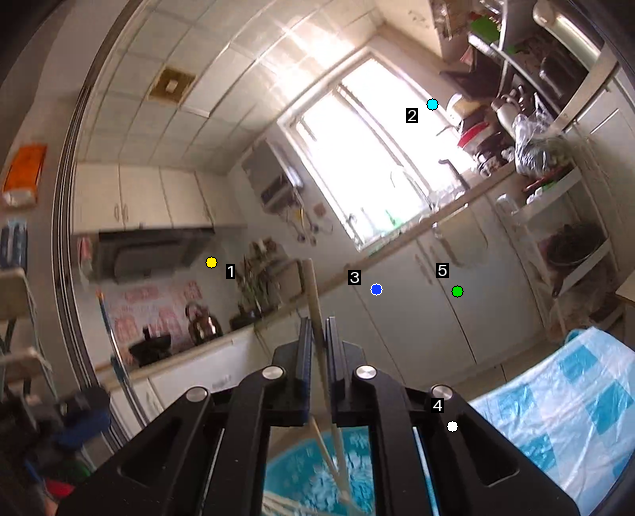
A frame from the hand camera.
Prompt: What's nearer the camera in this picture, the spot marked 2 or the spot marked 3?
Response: spot marked 3

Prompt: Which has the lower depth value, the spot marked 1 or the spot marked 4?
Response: spot marked 4

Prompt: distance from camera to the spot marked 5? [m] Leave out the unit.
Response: 0.9

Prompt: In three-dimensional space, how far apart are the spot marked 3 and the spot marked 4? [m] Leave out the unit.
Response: 1.1

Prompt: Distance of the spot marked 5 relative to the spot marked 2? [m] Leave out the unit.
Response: 1.3

